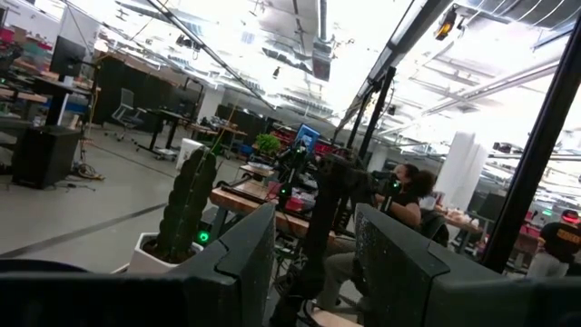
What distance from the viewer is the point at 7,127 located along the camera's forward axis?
9.520 feet

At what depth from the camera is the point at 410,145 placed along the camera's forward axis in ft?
17.767

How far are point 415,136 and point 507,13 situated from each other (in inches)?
128.88

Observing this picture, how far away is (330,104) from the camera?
214.85 inches

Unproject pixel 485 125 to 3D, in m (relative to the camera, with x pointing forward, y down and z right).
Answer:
(4.627, -0.641, 3.061)

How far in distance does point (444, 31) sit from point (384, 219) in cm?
370.4

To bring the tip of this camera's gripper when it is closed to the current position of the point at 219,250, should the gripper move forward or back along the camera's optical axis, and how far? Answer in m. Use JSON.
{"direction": "back", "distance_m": 0.041}

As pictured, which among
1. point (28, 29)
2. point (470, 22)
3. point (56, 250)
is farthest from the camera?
point (28, 29)

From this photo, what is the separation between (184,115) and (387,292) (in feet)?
19.700

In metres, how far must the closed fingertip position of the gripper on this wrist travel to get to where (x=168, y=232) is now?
0.517

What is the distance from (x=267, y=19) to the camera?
4.713 meters

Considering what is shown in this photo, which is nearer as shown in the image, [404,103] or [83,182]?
[83,182]

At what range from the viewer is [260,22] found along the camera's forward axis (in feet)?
15.914

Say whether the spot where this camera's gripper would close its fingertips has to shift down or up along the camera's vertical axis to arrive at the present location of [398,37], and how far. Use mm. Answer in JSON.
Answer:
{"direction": "up", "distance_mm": 1130}

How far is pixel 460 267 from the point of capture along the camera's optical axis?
0.201 feet

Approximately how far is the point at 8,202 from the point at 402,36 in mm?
3627

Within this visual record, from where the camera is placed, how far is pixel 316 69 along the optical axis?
17.255 ft

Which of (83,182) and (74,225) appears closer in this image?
(74,225)

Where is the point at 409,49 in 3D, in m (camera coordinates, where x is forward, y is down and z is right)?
(2.580, -1.030, 1.036)

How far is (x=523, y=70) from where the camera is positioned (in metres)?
3.402

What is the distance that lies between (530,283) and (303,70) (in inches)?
224.89

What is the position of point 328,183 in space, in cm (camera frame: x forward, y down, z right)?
(64.0, 3.9, 7.7)

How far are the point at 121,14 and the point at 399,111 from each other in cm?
526.4

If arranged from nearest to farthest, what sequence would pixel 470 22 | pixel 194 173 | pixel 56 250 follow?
pixel 194 173, pixel 56 250, pixel 470 22

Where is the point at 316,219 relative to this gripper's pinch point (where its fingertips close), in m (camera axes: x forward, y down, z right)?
(0.544, 0.099, 0.043)

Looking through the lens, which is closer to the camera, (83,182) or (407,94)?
(83,182)

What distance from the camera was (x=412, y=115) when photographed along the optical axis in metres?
5.351
